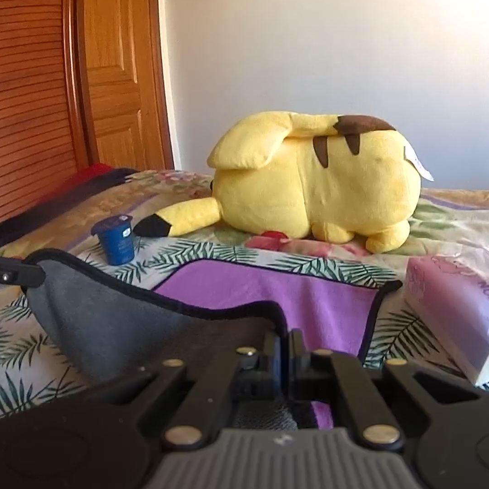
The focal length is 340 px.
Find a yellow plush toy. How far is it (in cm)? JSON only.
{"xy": [319, 182], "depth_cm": 55.4}
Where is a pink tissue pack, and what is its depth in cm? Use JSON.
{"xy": [474, 314], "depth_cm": 25.9}
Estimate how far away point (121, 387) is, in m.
0.072
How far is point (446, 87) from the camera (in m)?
1.200
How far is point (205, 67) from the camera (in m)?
1.598
